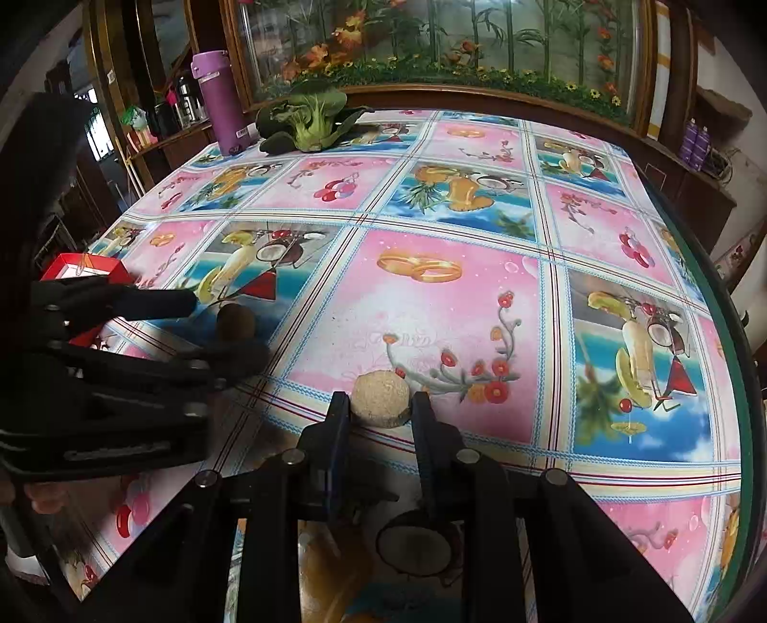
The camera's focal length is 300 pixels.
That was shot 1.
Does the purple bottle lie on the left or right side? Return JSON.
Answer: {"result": "left"}
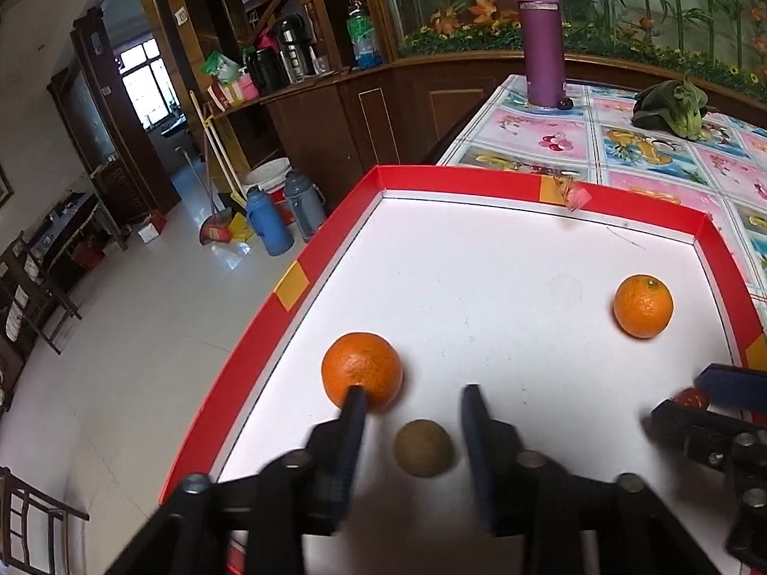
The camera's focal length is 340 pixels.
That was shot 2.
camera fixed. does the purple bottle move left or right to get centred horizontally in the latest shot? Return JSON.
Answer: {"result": "left"}
